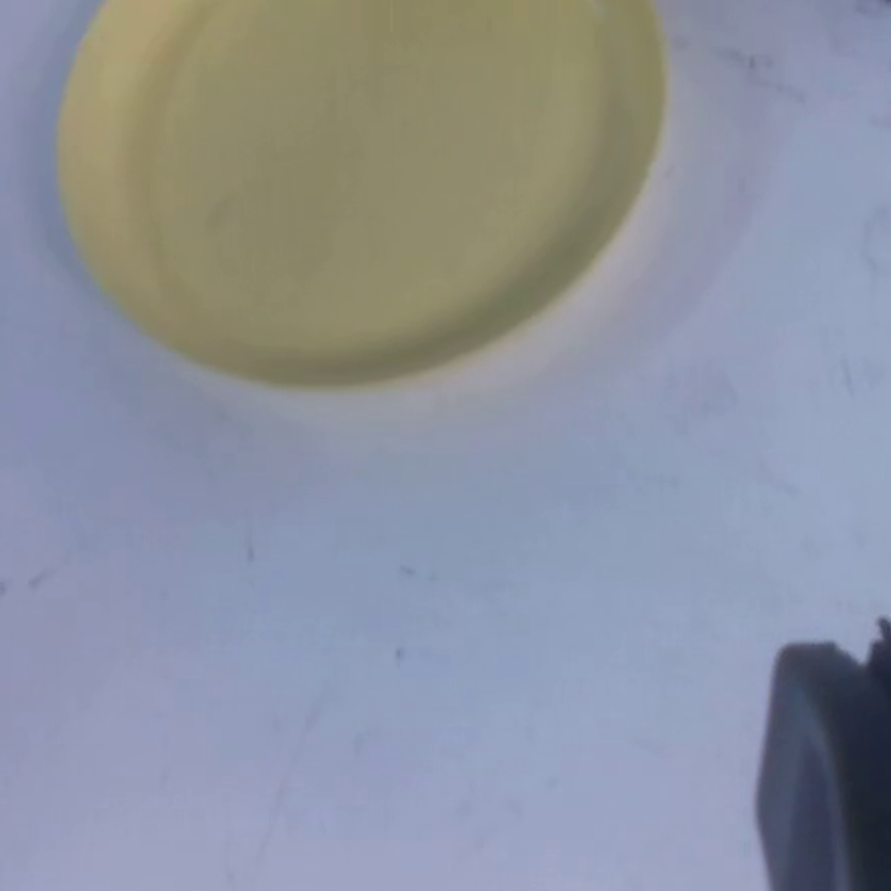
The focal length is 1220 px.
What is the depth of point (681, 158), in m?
0.371
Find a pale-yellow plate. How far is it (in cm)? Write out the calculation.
Location: (322, 190)
Endpoints: (63, 191), (637, 191)
Span in pixels = 637 - 63 = 574 px
Physical span ~ 18.3 cm
Depth = focal length * physical span / span in pixels = 1220 * 18.3 / 574 = 38.9 cm
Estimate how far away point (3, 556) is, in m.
0.391
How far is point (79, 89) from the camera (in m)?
0.410
